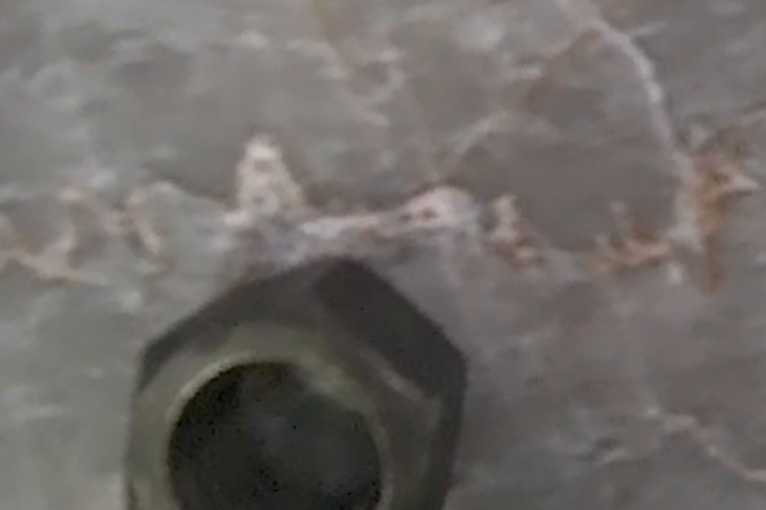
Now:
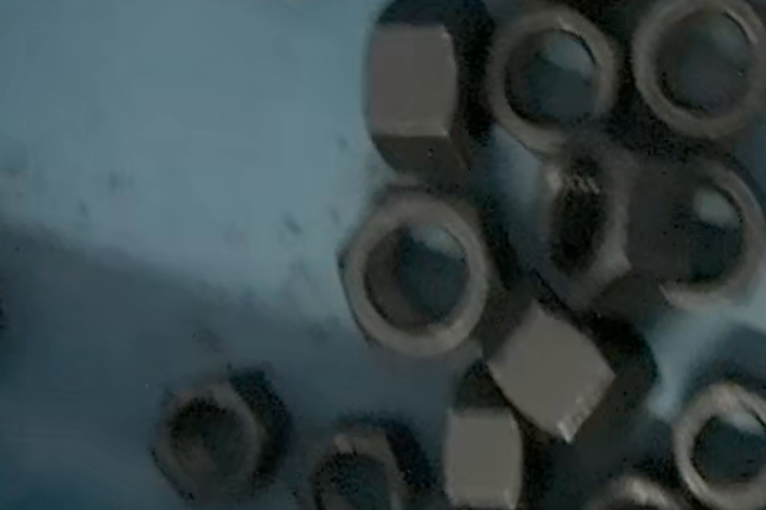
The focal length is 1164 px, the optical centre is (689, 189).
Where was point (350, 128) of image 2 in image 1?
out of view
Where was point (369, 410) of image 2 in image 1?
out of view
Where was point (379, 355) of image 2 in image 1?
out of view
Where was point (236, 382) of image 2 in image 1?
out of view
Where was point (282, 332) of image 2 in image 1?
out of view
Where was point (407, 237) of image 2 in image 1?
out of view
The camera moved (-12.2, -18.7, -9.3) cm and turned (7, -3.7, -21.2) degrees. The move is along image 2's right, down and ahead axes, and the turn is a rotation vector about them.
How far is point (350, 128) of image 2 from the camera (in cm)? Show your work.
Match in image 1: out of view, so can't triangulate
Depth by eye ≈ 18.6 cm
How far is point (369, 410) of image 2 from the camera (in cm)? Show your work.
Match in image 1: out of view, so can't triangulate
Depth by eye ≈ 18.9 cm
